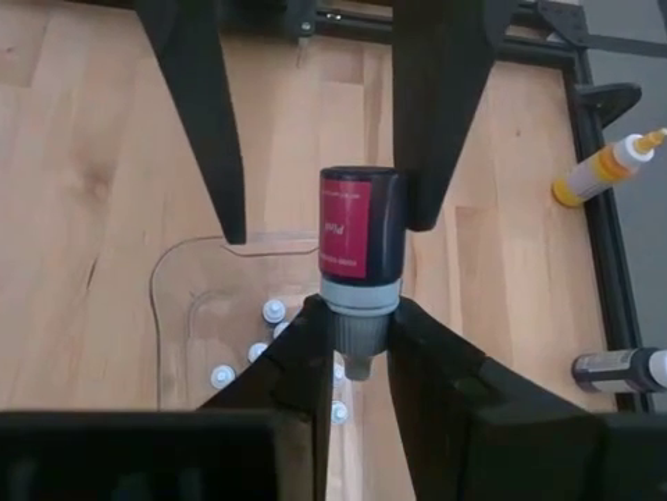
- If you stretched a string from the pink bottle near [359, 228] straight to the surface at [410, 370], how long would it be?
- The distance is about 3.1 cm.
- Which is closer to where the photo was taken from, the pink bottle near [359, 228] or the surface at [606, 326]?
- The pink bottle near [359, 228] is nearer.
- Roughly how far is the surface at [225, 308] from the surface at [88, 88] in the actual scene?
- 25.9 cm
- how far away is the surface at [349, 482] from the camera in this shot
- Approximately 36.9 cm.
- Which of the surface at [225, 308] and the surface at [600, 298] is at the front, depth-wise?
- It looks like the surface at [225, 308] is nearer.
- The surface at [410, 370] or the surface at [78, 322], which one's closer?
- The closer one is the surface at [410, 370].
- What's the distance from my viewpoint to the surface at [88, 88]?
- Around 42.6 cm.
